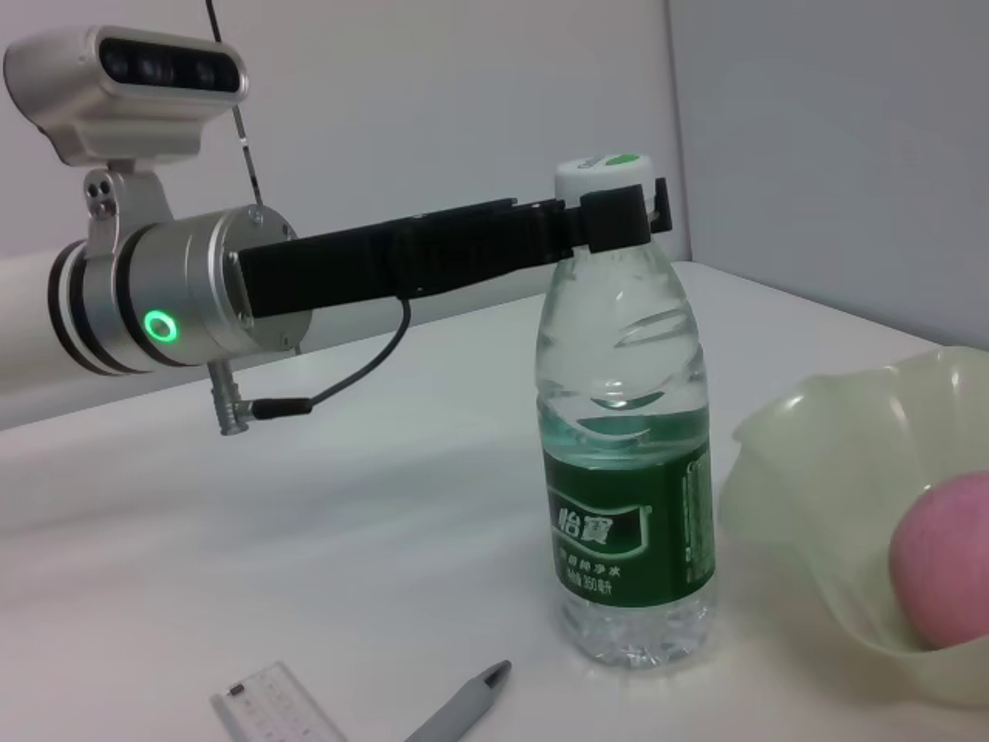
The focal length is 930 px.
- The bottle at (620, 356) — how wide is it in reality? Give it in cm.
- 5.5 cm
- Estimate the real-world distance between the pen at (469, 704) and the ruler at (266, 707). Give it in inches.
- 3.1 in
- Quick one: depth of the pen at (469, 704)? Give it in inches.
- 13.0 in
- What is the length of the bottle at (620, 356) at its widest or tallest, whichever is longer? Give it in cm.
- 15.0 cm
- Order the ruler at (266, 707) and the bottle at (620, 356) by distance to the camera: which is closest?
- the bottle
